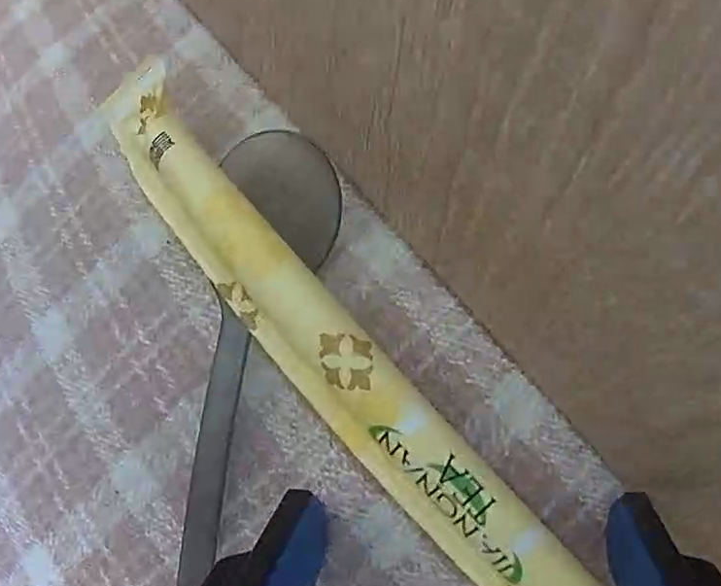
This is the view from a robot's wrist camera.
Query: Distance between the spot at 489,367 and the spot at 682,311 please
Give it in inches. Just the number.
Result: 2.4
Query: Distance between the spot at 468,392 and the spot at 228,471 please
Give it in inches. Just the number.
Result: 2.3
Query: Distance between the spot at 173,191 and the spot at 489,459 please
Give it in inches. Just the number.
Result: 3.8
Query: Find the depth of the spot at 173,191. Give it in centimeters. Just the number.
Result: 13.8
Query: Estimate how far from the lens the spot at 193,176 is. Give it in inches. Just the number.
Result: 5.3
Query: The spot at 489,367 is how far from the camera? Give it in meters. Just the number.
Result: 0.130
